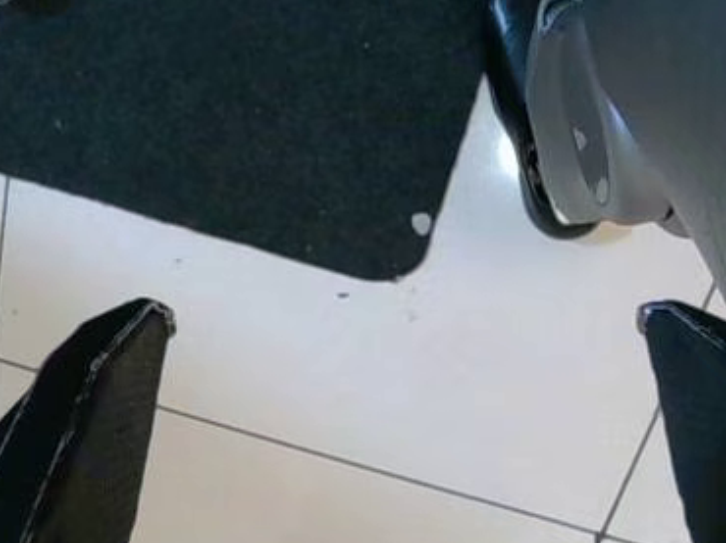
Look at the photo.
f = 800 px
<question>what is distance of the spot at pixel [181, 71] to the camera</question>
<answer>61.1 centimetres</answer>
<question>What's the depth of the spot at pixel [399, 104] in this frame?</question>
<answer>60.6 centimetres</answer>
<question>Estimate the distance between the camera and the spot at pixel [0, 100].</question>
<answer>63.3 centimetres</answer>
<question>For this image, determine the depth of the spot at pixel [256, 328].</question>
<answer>69.5 centimetres</answer>
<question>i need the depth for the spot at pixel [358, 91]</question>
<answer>60.5 centimetres</answer>
